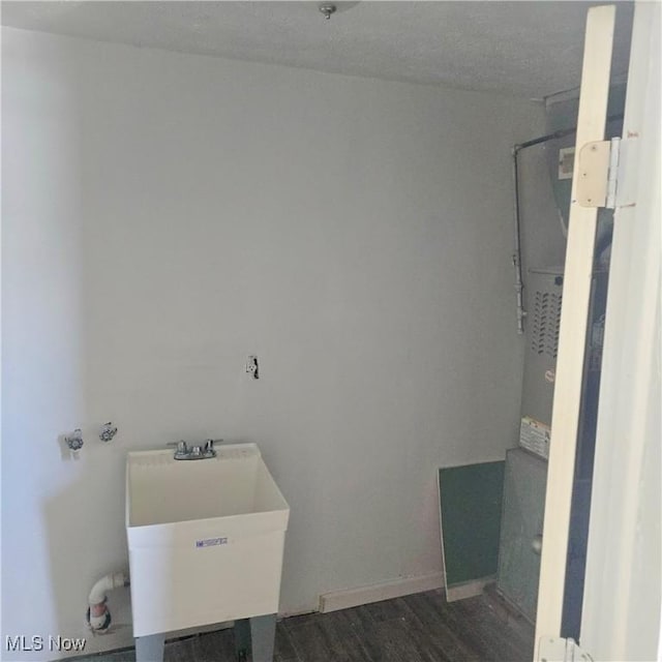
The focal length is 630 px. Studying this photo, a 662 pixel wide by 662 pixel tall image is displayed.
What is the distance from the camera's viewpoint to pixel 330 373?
2195 mm

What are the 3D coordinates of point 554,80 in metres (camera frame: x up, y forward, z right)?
(0.80, 2.02, 0.72)

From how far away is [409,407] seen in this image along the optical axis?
233cm

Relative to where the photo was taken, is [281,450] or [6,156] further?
[281,450]

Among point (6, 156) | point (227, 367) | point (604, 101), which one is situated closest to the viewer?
point (604, 101)

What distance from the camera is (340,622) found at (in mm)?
2264

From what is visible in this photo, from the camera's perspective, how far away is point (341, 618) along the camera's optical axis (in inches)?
90.0

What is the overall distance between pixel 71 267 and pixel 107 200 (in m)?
0.22

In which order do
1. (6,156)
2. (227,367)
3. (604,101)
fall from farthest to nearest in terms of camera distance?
(227,367) → (6,156) → (604,101)

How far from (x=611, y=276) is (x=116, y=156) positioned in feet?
4.75

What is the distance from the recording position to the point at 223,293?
202 centimetres

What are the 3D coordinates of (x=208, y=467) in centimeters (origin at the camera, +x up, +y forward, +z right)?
(-43, 201, -39)

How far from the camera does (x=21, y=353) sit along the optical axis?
6.00 feet

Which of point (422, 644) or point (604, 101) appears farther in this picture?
point (422, 644)

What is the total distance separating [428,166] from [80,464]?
1519 millimetres

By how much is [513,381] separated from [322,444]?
2.68 ft

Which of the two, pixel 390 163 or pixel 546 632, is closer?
pixel 546 632

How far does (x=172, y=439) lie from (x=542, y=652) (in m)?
1.32

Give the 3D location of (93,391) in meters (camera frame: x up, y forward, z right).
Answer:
(-0.18, 1.92, -0.73)

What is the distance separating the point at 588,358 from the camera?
3.27ft

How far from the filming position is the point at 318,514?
2.26 m

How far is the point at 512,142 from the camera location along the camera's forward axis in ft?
7.57

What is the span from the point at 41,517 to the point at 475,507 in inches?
60.7
